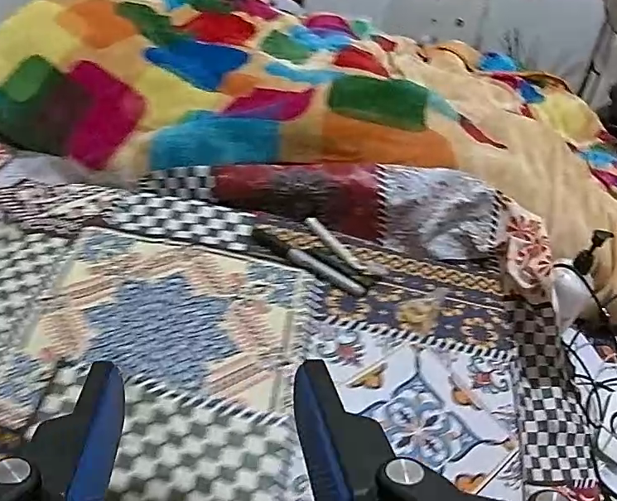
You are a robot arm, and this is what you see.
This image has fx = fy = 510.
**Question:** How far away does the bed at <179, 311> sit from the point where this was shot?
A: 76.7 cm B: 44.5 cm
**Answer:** B

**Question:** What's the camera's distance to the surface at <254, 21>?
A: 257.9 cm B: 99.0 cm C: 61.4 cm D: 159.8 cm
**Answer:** B

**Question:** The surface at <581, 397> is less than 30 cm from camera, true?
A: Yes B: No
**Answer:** B

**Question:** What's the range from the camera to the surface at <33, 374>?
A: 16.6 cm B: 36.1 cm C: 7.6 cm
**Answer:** B

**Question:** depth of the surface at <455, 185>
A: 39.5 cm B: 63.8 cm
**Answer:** B

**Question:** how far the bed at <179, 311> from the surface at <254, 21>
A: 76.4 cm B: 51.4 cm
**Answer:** A

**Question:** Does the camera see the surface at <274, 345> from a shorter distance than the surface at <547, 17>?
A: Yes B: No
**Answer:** A

